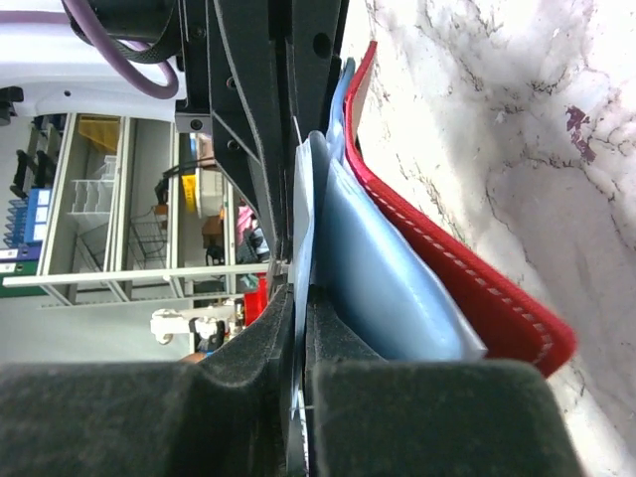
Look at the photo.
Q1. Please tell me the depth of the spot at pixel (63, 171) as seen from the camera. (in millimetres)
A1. I'd say 2310 millimetres.

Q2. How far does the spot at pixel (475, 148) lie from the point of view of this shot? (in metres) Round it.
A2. Depth: 0.22 metres.

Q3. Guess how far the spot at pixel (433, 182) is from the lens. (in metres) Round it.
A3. It's about 0.27 metres away.

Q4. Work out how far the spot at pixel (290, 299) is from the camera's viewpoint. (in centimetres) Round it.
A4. I'd say 13 centimetres.

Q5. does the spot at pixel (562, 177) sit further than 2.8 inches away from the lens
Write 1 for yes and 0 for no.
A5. 1

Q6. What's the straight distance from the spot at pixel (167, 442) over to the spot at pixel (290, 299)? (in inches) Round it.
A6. Somewhere around 4 inches.

